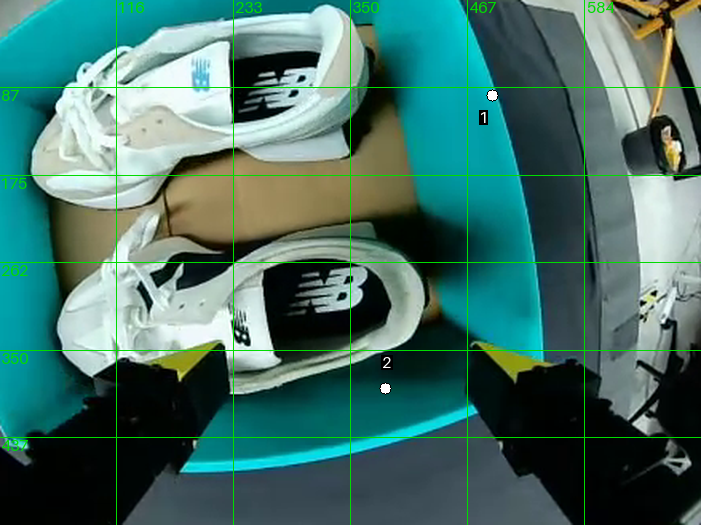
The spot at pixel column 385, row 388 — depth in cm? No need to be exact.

The depth is 19cm.

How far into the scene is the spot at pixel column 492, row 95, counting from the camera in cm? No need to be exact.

Maybe 14cm.

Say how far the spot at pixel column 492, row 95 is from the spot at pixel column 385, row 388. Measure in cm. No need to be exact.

17cm or so.

